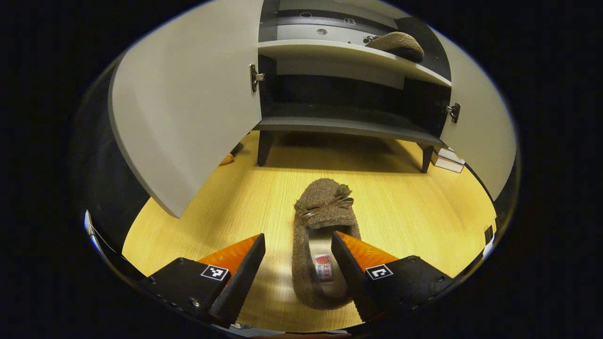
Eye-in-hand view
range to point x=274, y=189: 26 centimetres.
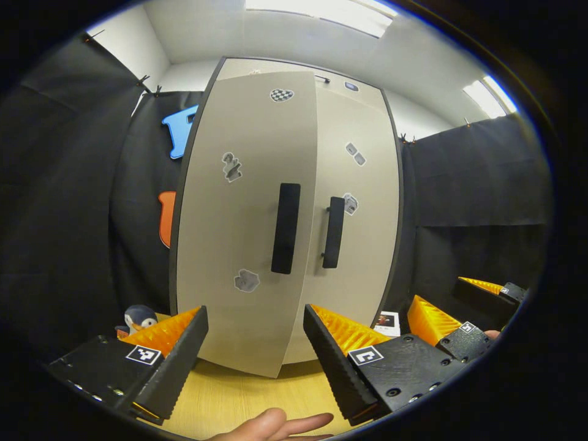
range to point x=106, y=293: 54 centimetres.
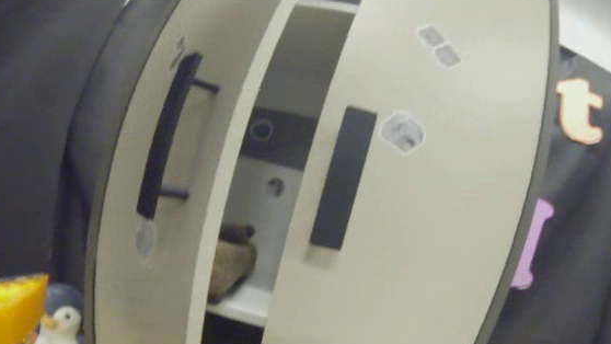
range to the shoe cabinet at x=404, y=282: 33 centimetres.
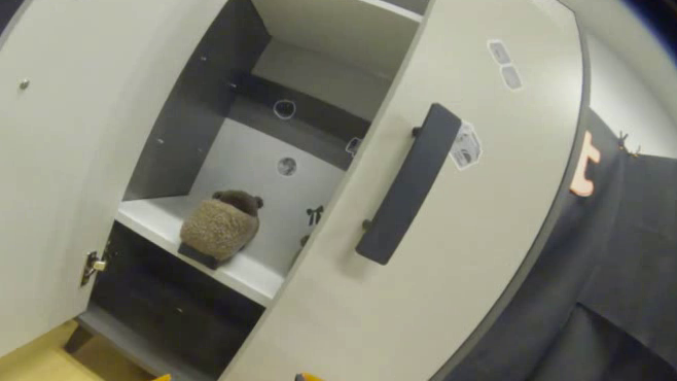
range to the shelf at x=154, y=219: 40 centimetres.
